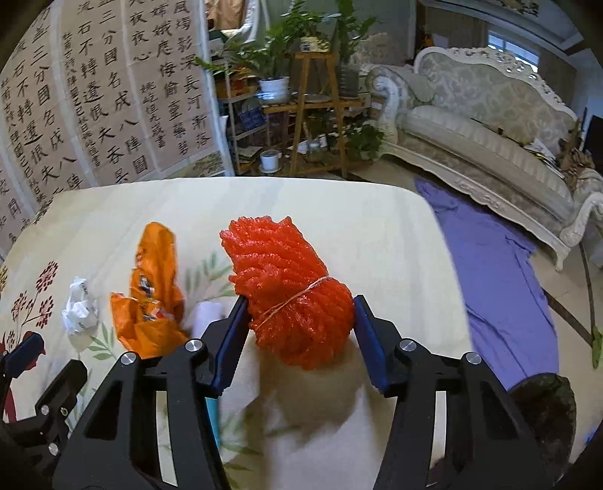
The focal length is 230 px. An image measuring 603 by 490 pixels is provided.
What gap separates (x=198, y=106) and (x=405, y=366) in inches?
43.76

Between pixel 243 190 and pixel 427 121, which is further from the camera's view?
pixel 427 121

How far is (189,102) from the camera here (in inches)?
30.85

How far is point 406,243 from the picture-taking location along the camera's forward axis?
0.595 feet

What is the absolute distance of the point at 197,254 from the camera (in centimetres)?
18.2

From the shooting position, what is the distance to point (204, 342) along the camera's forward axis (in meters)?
0.07

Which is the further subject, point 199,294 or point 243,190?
point 243,190

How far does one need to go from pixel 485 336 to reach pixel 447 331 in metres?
0.88

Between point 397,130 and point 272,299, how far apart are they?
5.148ft

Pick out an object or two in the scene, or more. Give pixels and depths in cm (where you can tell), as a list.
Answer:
- purple cloth (497, 279): 82.0 cm
- ornate pale sofa (486, 120)

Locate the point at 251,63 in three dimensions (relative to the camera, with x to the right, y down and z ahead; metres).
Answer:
(-0.259, -0.924, 0.908)

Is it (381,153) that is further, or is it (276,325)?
(381,153)

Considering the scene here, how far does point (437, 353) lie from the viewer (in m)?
0.12

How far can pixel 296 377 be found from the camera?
0.12 meters

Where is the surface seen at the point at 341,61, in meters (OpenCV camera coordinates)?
(0.207, -0.960, 0.940)

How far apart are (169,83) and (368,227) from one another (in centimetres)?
99.1

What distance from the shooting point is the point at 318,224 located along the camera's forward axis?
7.88 inches

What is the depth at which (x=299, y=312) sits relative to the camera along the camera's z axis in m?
0.09
